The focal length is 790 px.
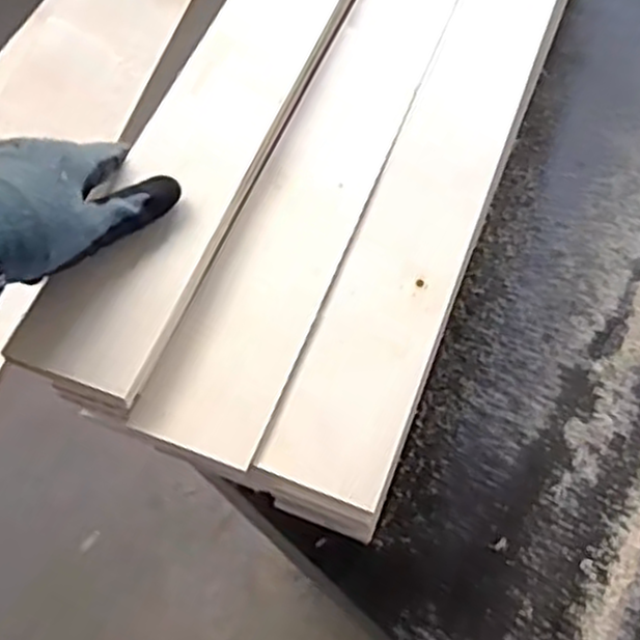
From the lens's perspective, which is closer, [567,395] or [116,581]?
[567,395]

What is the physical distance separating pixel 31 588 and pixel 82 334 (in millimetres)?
882

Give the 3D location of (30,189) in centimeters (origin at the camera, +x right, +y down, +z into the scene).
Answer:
(-14.3, -6.6, 40.0)

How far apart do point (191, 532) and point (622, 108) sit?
0.867m

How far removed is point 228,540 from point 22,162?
0.906 metres

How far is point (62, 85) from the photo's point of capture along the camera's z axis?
658 mm

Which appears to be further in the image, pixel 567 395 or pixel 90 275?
pixel 567 395

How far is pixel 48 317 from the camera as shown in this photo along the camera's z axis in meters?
0.431

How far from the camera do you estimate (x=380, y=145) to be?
518 millimetres

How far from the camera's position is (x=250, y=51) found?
51.3 cm

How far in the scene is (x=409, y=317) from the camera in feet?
1.535

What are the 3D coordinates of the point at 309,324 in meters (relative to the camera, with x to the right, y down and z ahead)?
(-0.006, 0.002, 0.461)

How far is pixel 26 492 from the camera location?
1.202 meters

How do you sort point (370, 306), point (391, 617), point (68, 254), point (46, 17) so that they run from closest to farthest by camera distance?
point (68, 254), point (370, 306), point (391, 617), point (46, 17)

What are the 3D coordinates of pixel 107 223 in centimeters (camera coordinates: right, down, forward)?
(-11.4, -5.3, 43.2)

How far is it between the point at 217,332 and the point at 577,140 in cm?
40.8

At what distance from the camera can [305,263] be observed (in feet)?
1.567

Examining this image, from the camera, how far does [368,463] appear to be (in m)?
0.430

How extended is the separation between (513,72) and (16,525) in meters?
0.985

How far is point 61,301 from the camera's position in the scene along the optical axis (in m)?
0.437

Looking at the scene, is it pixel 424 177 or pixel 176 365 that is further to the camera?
pixel 424 177

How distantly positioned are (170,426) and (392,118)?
0.251 m

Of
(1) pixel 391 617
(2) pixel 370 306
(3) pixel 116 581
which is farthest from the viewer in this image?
(3) pixel 116 581
